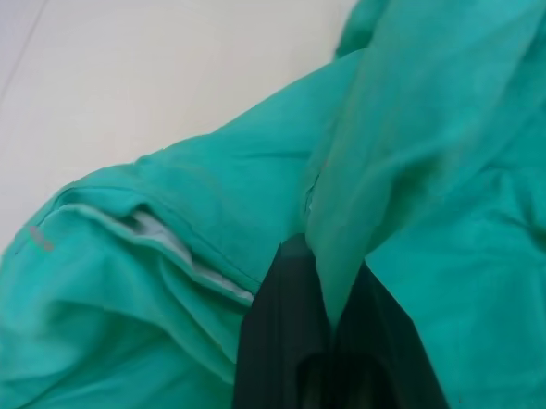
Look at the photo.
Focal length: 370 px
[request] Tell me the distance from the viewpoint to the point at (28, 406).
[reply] ~11.5 centimeters
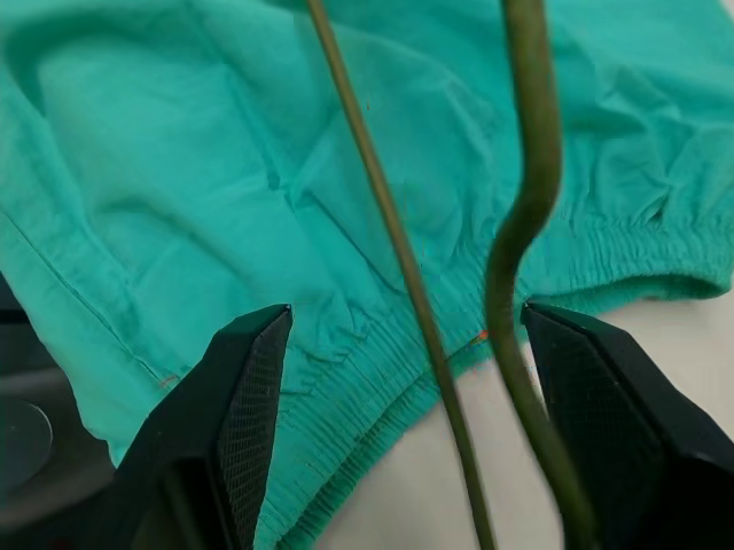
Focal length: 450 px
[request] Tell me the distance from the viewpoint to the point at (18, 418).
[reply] ~27.0 centimeters
